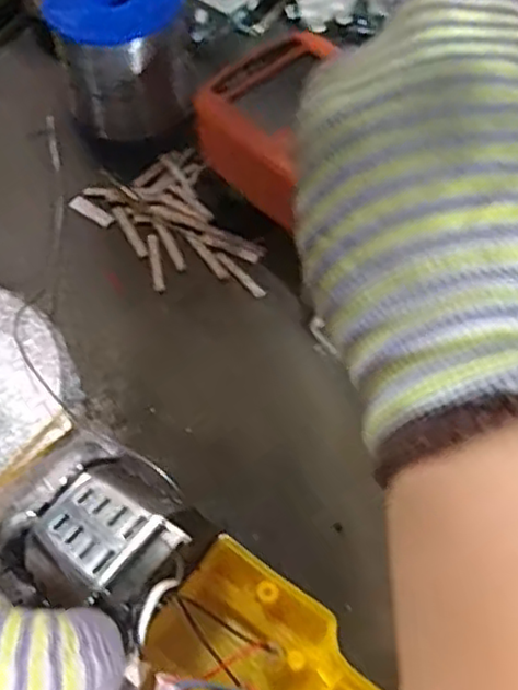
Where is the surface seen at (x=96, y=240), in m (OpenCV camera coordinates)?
(-0.079, -0.050, 0.365)

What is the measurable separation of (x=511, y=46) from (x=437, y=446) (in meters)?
0.107

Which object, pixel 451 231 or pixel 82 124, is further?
pixel 82 124

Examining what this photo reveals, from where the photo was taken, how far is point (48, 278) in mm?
347

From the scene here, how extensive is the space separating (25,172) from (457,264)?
265 millimetres

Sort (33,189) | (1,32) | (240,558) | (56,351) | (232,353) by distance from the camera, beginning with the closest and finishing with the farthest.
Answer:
(240,558) < (56,351) < (232,353) < (33,189) < (1,32)

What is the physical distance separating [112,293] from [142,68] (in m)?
0.111

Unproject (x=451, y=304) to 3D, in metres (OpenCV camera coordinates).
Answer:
(0.046, -0.009, 0.184)

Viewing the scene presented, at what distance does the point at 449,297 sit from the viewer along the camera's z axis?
0.185 meters

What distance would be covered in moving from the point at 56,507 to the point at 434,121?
162 mm

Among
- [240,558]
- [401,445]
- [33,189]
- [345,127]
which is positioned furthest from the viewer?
[33,189]

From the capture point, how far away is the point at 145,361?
0.329m

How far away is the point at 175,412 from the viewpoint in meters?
0.314

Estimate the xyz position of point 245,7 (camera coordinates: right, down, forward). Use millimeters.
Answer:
(-9, -183, 436)

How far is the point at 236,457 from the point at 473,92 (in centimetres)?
16.4

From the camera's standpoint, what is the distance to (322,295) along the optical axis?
21.0cm

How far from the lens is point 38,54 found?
0.445m

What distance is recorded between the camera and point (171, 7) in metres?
0.369

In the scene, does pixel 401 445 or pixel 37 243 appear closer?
pixel 401 445

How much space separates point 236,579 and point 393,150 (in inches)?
6.03

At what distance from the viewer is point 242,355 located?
33.3 centimetres

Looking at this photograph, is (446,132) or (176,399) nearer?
(446,132)

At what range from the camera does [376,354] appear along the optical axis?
0.193 m
